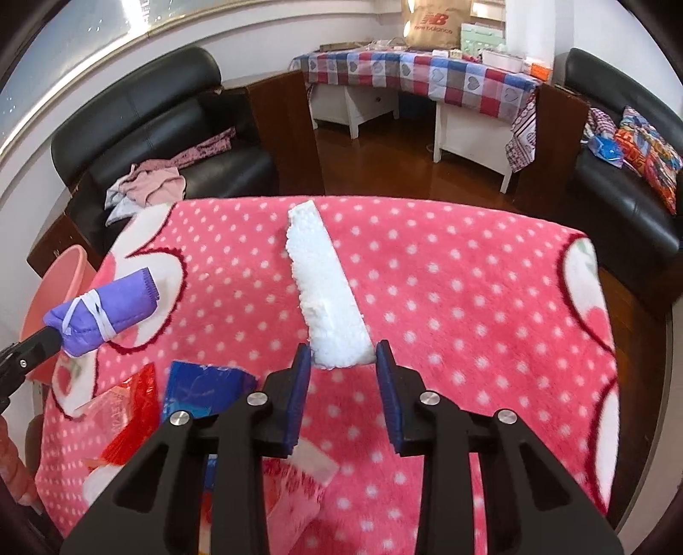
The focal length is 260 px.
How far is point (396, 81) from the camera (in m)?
0.888
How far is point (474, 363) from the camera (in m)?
0.136
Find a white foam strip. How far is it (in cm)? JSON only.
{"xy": [340, 338], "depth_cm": 12.3}
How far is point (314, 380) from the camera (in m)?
0.145
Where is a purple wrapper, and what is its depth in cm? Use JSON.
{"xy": [129, 299], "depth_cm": 16.2}
